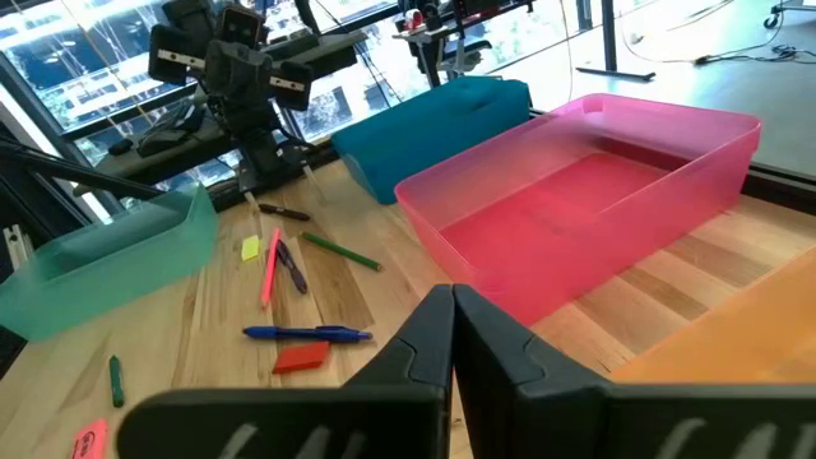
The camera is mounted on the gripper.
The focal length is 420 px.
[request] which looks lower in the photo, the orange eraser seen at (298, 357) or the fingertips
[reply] The orange eraser seen at (298, 357) is lower in the photo.
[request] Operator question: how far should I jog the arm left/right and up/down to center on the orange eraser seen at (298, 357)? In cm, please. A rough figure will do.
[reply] Move 11 cm left and 16 cm down to align with the orange eraser seen at (298, 357).
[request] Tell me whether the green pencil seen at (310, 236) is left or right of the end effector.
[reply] Hmm, left.
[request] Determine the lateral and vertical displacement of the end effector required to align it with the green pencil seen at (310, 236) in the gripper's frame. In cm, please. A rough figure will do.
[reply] To line the gripper up with the green pencil seen at (310, 236) in its own frame, it should move 14 cm left and 13 cm down.
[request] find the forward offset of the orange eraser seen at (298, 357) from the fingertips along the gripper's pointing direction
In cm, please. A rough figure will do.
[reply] That'd be 19 cm.
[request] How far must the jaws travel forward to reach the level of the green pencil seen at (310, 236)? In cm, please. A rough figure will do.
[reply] I'd say 39 cm.
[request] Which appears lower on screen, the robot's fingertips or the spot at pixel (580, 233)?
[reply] The robot's fingertips are lower in the picture.
